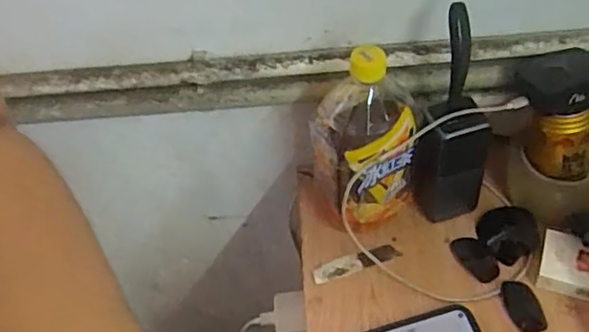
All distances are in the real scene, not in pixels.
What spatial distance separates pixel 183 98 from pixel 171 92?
13 millimetres

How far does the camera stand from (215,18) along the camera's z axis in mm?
586

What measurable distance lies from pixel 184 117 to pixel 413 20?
25.9cm

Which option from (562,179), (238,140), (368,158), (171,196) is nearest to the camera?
(368,158)

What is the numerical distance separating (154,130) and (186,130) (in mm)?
37

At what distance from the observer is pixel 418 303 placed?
1.968 feet

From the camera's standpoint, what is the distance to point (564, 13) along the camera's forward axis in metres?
0.608

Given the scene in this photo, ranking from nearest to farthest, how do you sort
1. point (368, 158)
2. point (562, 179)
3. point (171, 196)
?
point (368, 158), point (562, 179), point (171, 196)

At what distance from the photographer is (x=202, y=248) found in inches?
33.72

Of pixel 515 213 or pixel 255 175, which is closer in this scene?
pixel 515 213

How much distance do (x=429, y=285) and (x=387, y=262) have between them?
47 mm

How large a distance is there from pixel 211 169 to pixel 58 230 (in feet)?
1.467

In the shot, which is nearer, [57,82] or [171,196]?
[57,82]

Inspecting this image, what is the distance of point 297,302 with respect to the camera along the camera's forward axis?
67.3 cm

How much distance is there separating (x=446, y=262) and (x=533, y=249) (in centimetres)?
9.2

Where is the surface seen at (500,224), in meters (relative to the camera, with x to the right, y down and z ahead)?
(0.216, 0.061, 0.656)

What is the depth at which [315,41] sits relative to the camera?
619 mm

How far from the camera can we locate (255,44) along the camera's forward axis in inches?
23.89

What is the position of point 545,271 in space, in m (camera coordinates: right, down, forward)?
(0.235, 0.100, 0.585)

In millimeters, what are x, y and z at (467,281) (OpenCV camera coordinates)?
(167, 111, 608)

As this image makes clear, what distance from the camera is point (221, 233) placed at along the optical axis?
0.837m

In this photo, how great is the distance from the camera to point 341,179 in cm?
58.1
